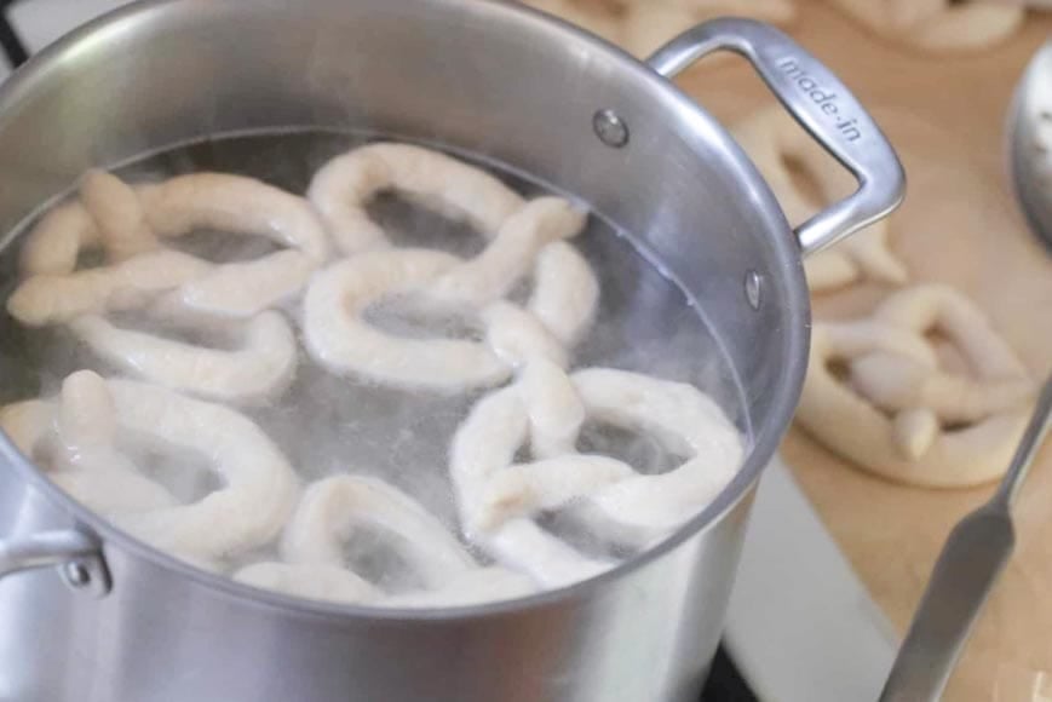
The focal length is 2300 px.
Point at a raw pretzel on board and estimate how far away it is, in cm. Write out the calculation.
Pixel: (918, 391)
Edges: (809, 367), (1027, 418)
Apparent span = √((1027 - 809)² + (418 - 367)²) = 224 px
Real span ≈ 9.0 cm
Distance = focal length · real span / apparent span = 2300 · 9.0 / 224 = 92.4 cm
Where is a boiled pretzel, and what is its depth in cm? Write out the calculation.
Pixel: (162, 266)
Edges: (22, 264), (322, 232)
Apparent span = √((322 - 22)² + (264 - 232)²) = 302 px
Real span ≈ 10.8 cm
Distance = focal length · real span / apparent span = 2300 · 10.8 / 302 = 82.3 cm
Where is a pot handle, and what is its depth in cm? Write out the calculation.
Pixel: (811, 114)
Edges: (714, 19), (891, 208)
Apparent span = √((891 - 714)² + (208 - 19)²) = 259 px
Real span ≈ 9.0 cm
Distance = focal length · real span / apparent span = 2300 · 9.0 / 259 = 79.9 cm
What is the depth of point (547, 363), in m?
0.807
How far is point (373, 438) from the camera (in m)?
0.791
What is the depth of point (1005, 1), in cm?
111.6
